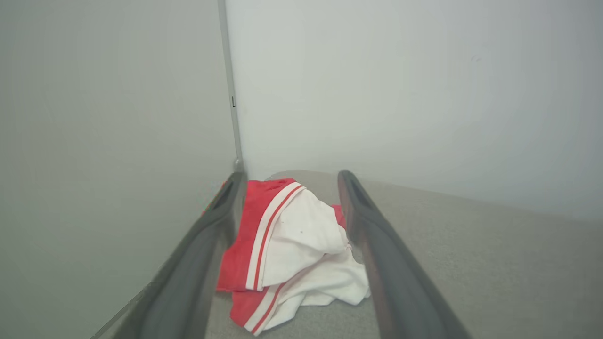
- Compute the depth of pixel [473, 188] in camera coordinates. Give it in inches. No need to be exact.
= 24
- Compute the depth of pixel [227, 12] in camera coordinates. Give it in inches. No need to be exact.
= 27
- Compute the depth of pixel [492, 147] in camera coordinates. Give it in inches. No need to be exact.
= 22
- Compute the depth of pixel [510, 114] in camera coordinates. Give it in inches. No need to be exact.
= 21
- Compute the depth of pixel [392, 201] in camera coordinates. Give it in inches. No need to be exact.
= 17
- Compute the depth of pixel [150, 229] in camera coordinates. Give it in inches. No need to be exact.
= 22
